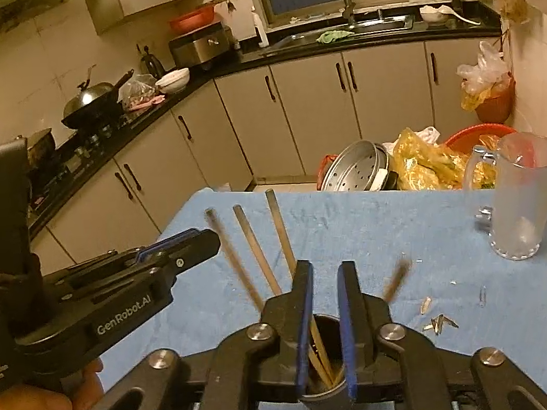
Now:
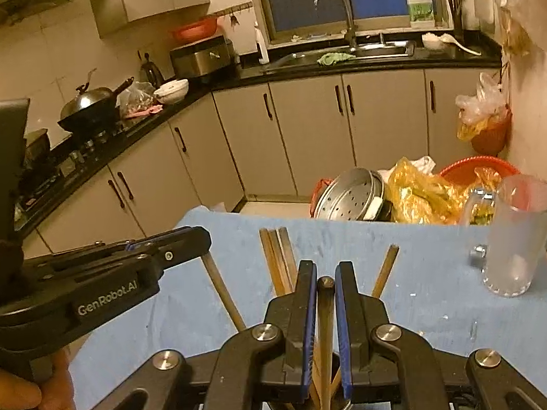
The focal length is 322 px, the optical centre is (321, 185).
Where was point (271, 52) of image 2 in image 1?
[270, 35]
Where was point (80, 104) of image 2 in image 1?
[82, 101]
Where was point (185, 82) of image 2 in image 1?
[185, 70]
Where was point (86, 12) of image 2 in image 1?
[81, 11]
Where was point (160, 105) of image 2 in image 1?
[162, 95]
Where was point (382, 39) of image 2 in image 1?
[381, 15]
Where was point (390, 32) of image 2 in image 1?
[388, 8]
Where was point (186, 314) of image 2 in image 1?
[193, 294]
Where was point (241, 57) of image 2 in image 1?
[241, 43]
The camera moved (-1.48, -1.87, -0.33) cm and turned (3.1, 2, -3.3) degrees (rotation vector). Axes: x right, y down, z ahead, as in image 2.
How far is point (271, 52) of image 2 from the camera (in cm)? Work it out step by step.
Match in image 1: (270, 35)
Lens distortion: too large to triangulate
Depth by eye ≈ 187.9 cm
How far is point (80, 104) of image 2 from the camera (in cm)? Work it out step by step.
Match in image 1: (82, 101)
Lens distortion: too large to triangulate
Depth by eye ≈ 104.6 cm
